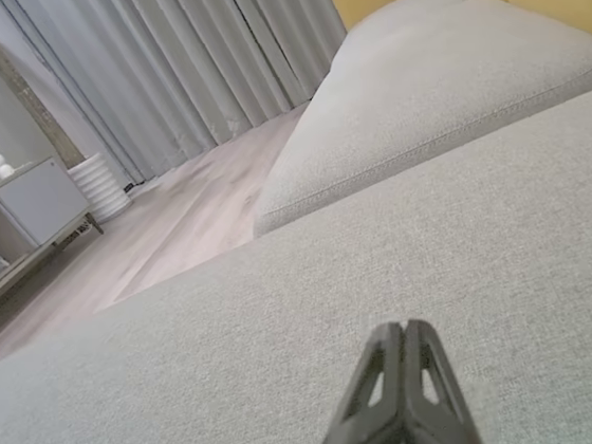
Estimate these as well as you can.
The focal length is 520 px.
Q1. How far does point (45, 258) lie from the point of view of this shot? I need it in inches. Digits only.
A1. 134.9

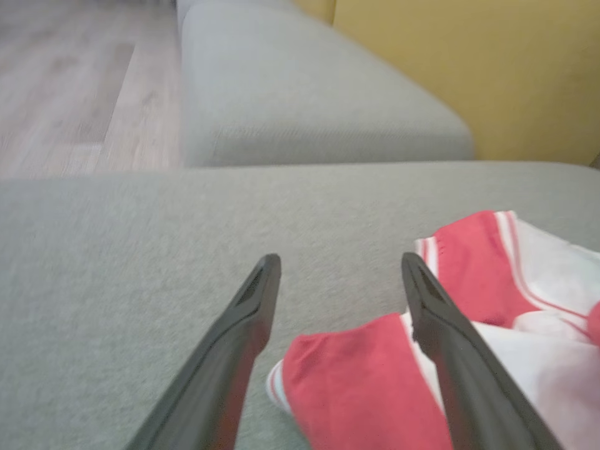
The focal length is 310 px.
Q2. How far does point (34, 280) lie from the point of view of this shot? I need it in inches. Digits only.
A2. 7.2

